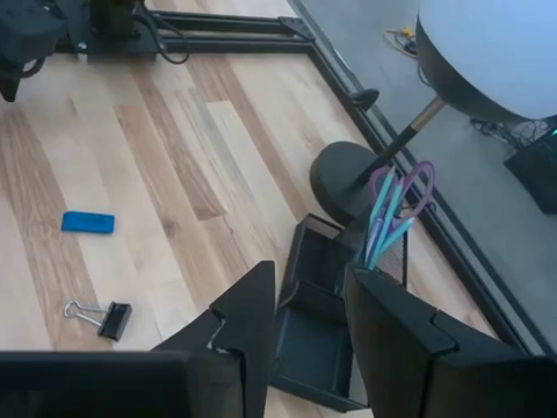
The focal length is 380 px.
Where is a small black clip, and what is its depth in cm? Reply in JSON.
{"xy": [113, 325], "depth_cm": 35.3}
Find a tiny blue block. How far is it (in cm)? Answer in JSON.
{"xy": [79, 221], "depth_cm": 39.0}
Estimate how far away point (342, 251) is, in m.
0.481
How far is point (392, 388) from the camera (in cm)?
7.3
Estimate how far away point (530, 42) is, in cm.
31.8
